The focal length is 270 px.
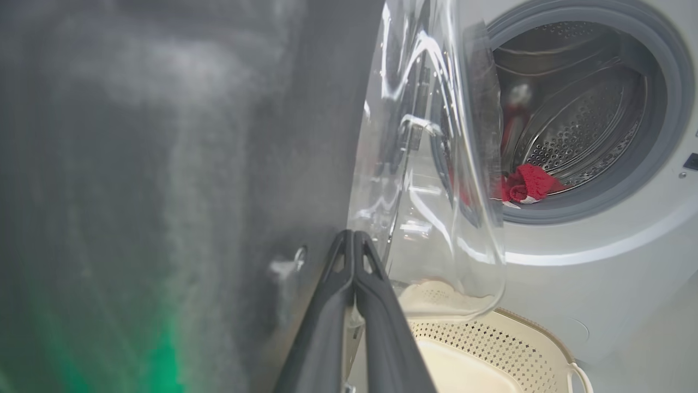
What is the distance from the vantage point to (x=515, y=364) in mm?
474

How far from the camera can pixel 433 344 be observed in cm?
54.0

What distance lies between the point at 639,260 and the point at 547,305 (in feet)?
0.534

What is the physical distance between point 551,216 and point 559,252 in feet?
0.223

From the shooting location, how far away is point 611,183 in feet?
1.268

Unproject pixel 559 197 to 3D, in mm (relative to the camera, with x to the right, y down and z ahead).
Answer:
(353, -17, 440)

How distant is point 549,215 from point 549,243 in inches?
2.01

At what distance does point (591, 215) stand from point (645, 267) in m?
0.118

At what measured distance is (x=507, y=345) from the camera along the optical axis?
0.483 m

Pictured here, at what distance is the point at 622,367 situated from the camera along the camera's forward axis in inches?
23.26

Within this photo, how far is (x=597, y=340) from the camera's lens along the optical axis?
489mm

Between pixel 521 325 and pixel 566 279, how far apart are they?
0.111 meters

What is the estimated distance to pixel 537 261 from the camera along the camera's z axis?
462 mm

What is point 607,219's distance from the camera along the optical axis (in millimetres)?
397

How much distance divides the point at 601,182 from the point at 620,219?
6.2cm

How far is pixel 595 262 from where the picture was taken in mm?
422

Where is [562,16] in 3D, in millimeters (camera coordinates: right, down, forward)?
(257, -232, 306)

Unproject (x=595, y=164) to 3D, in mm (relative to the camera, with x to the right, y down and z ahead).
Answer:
(393, -70, 413)
